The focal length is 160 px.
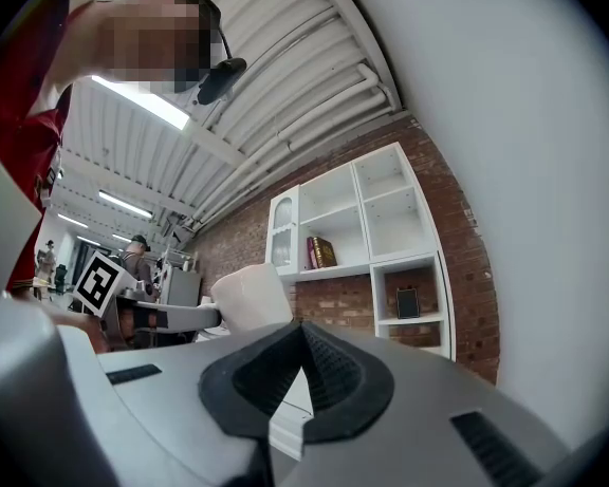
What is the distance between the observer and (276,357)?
0.232 feet

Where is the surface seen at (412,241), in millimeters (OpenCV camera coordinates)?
(599, -11, 791)

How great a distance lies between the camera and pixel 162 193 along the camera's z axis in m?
2.49

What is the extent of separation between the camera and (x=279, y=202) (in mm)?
1206

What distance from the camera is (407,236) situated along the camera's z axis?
816 millimetres

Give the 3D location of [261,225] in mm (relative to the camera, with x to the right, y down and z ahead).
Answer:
(-507, -214, 1850)

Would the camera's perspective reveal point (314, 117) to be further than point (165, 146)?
No

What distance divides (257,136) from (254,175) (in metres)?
0.49

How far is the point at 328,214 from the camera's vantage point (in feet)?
2.98

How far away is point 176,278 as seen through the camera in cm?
213.0

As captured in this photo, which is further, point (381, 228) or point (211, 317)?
point (381, 228)

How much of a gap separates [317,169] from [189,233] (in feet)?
11.32

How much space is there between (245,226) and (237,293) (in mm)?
2051

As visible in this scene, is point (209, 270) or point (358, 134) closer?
point (358, 134)

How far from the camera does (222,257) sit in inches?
89.15

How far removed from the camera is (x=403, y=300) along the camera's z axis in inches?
22.58

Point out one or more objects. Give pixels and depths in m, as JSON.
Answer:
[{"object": "cup", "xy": [254, 297], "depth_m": 0.183}, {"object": "shelf", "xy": [368, 238], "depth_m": 0.721}]

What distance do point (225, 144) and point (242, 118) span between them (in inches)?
16.34
